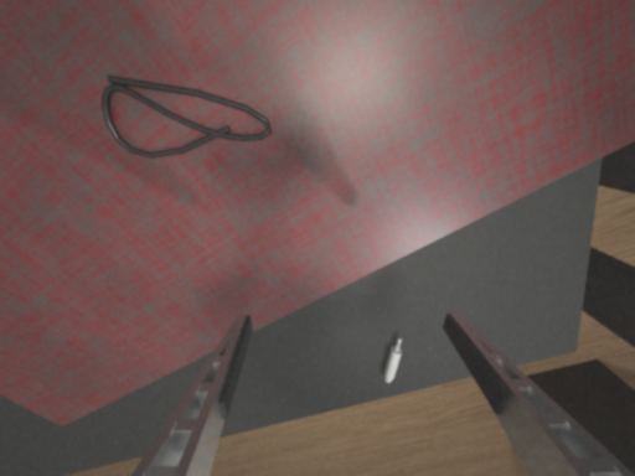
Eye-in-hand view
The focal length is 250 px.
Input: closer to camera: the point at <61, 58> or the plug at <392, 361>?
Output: In this photo, of the point at <61, 58> and the plug at <392, 361>, the one closer to the camera is the point at <61, 58>.
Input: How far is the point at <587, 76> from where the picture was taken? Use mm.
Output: Relative to the camera, the point at <587, 76> sits at a depth of 134 mm.
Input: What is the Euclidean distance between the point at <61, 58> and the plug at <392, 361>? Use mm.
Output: The Euclidean distance from the point at <61, 58> to the plug at <392, 361> measures 294 mm.
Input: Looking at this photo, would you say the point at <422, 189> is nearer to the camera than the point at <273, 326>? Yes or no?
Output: Yes
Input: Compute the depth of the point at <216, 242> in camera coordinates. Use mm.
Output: From where the picture was taken, the point at <216, 242> is about 173 mm away.
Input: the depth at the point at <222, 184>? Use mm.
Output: From the viewpoint of this photo, the point at <222, 184> is 155 mm away.
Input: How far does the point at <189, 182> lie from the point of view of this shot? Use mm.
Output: Looking through the camera, the point at <189, 182> is about 154 mm away.
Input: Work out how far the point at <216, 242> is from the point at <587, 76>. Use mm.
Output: Straight-line distance, the point at <216, 242> to the point at <587, 76>: 237 mm.
